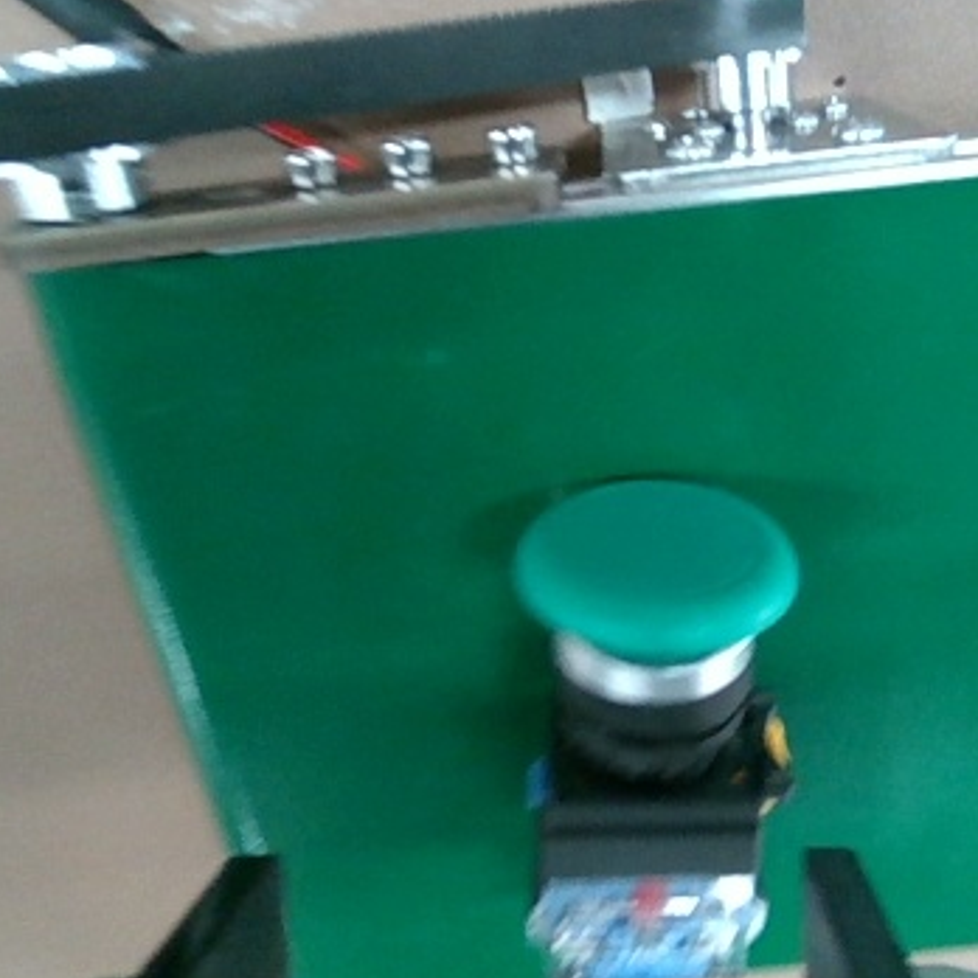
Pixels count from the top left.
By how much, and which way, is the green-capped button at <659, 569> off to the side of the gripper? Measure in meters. Right: 0.017 m
